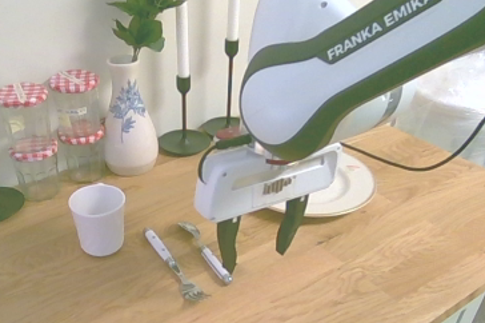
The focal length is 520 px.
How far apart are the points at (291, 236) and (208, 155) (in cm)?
20.1
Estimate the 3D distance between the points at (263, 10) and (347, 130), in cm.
16.1
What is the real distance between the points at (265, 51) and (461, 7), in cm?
15.4
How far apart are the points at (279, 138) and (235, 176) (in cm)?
15.4
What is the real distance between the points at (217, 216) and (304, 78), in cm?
23.0
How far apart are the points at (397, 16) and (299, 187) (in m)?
0.31
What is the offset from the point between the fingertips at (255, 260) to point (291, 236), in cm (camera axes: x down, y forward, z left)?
-3.3, -0.7, -4.7
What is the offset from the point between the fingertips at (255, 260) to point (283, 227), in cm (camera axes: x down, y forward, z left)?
-4.5, -0.6, -3.7
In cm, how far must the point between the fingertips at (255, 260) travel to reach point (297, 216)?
8.2
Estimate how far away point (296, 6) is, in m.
0.49
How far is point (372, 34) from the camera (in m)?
0.36
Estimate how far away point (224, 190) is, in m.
0.59
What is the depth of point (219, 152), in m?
0.57
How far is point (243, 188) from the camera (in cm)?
60.0
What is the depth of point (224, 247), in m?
0.67
